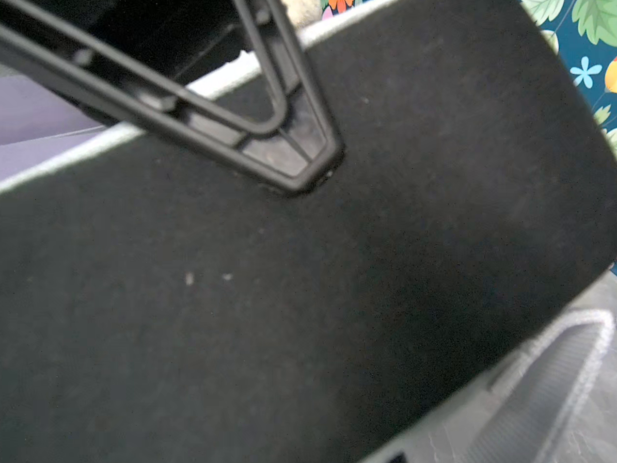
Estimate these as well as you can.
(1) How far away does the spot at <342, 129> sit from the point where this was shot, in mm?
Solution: Roughly 77 millimeters.
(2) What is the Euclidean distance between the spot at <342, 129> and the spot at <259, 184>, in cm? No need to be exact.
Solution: Just about 2 centimeters.
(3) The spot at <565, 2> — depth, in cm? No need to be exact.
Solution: About 34 centimeters from the camera.
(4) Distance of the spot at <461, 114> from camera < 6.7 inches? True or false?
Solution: true
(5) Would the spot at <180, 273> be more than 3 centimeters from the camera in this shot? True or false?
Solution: true
